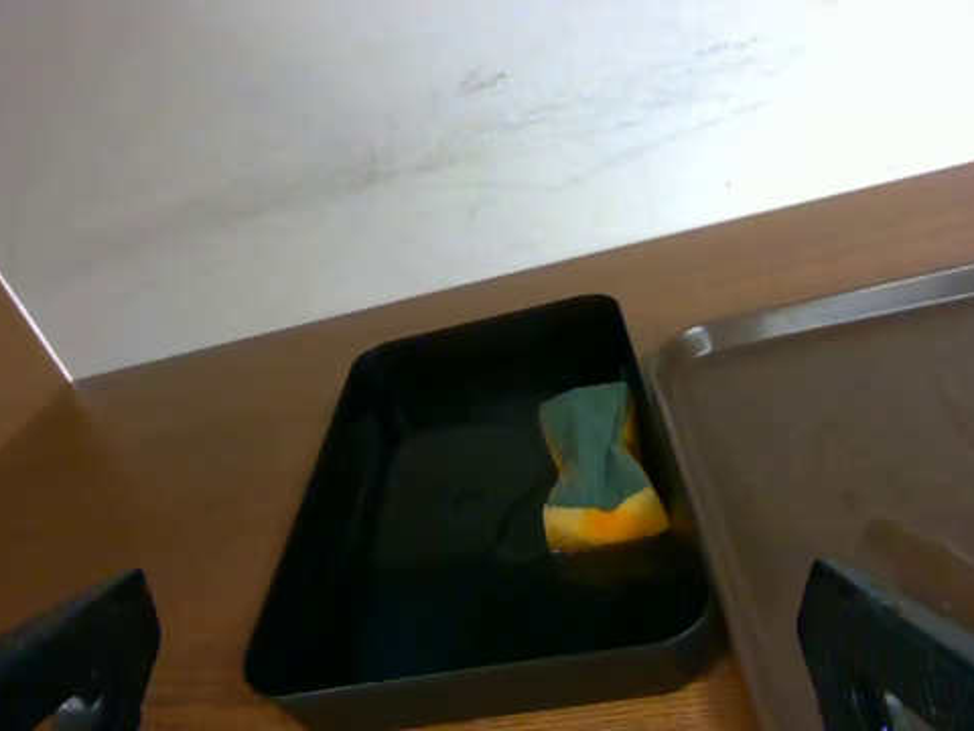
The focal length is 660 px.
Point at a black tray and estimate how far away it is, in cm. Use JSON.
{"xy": [433, 622], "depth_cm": 30.4}
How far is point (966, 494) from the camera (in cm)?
28.1
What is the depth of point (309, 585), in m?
0.32
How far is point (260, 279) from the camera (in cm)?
64.1
